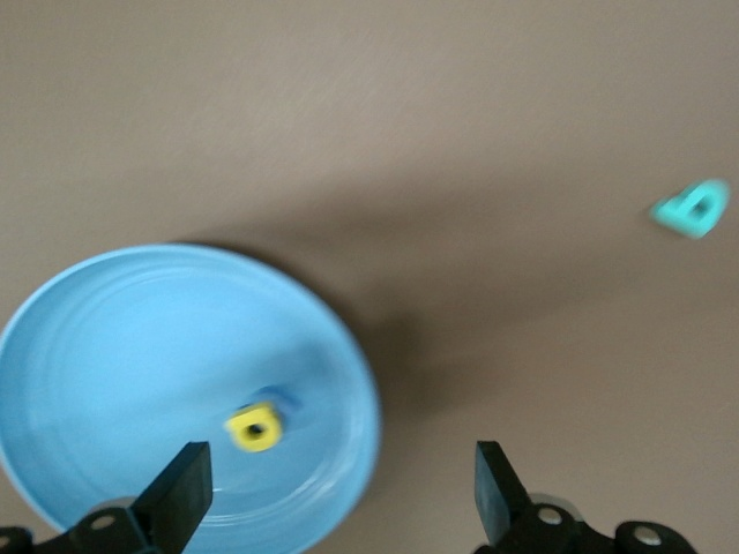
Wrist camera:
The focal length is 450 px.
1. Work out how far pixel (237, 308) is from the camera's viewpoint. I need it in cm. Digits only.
23.3
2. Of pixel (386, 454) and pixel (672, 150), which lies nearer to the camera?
pixel (672, 150)
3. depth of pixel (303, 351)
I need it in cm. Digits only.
24.0
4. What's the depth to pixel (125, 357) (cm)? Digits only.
23.9
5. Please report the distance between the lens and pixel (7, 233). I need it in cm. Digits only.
22.5
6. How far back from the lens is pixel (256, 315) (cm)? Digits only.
23.5
